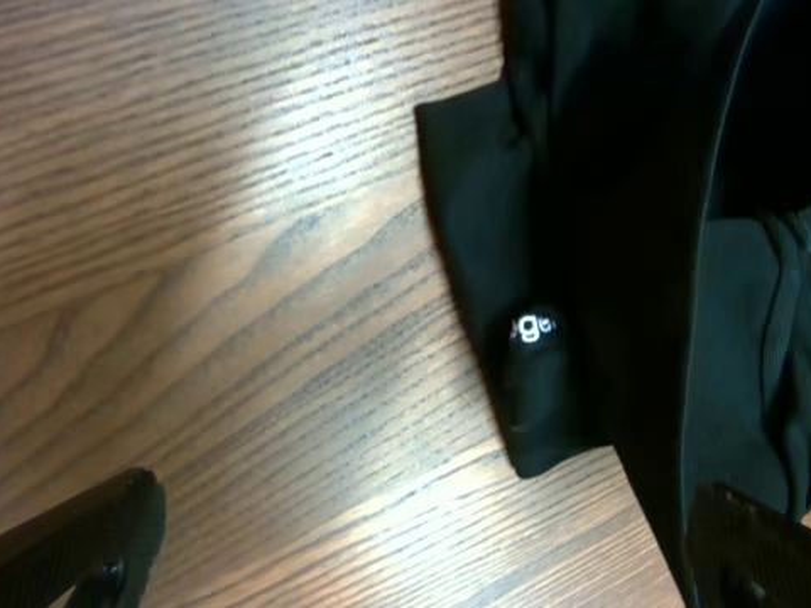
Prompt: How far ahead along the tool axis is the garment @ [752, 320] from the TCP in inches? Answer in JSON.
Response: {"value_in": 6.1}

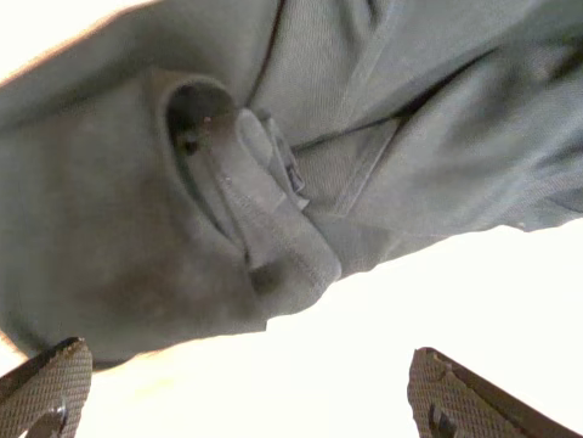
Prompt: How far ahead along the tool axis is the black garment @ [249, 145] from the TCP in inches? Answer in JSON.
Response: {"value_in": 4.0}

